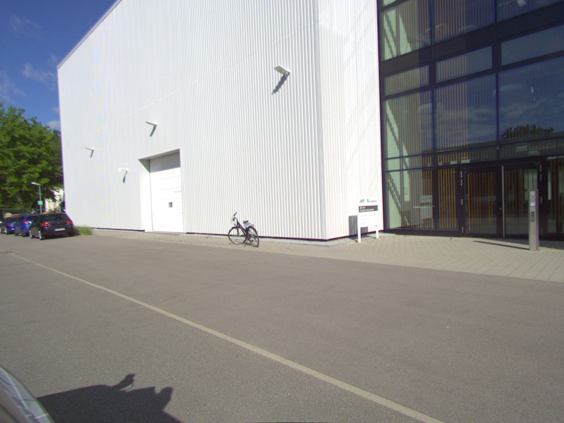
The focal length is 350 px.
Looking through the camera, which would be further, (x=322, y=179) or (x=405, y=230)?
(x=405, y=230)

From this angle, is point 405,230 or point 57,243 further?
point 57,243

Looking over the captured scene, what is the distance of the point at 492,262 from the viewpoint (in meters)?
7.44

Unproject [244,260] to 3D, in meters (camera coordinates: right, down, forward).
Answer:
(-1.00, 1.29, 9.58)

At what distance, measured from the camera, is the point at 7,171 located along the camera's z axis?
42.6m

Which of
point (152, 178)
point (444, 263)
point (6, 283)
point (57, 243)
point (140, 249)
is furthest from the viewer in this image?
point (152, 178)

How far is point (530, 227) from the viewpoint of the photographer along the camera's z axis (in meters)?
10.8

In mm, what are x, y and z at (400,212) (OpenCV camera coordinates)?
(5271, 48, 15470)

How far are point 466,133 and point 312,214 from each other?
19.5 feet

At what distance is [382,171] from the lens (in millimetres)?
14365

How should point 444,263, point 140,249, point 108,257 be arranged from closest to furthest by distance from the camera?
point 444,263 < point 108,257 < point 140,249

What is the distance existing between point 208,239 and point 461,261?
423 inches

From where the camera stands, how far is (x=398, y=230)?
13.9 m

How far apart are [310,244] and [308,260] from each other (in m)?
2.88

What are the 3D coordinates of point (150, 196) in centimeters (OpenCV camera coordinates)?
(-820, -90, 2224)

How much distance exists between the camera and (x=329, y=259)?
8.94 m

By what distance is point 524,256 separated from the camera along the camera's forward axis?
8.07m

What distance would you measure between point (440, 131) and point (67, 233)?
20688 mm

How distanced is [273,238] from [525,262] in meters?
8.47

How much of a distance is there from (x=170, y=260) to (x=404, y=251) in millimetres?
6698

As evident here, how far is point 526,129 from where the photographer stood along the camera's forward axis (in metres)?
10.8

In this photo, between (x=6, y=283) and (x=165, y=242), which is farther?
(x=165, y=242)

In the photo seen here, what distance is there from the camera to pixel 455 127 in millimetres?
12173
